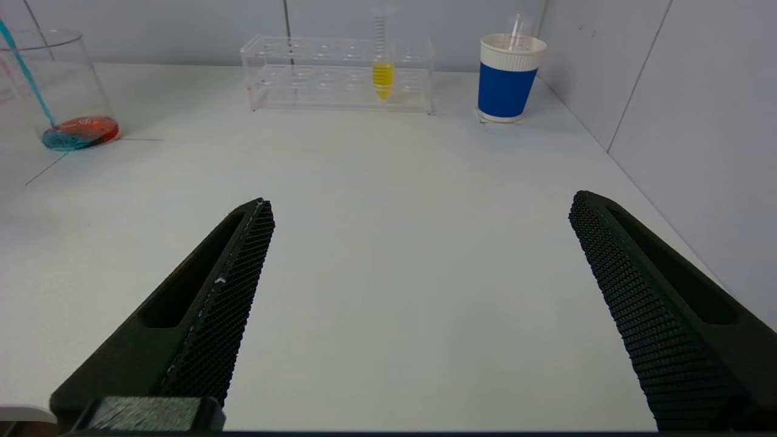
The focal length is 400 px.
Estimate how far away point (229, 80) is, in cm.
59.7
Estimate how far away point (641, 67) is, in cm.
38.7
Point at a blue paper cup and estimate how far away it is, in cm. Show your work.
Position in the image: (508, 67)
Endpoints: (509, 122), (513, 51)
Size in pixels = √((513 - 509)² + (122 - 51)²) = 71 px
Actual size ≈ 8.7 cm
Depth = focal length × actual size / size in pixels = 400 × 8.7 / 71 = 49.0 cm
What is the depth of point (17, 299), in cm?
26.2
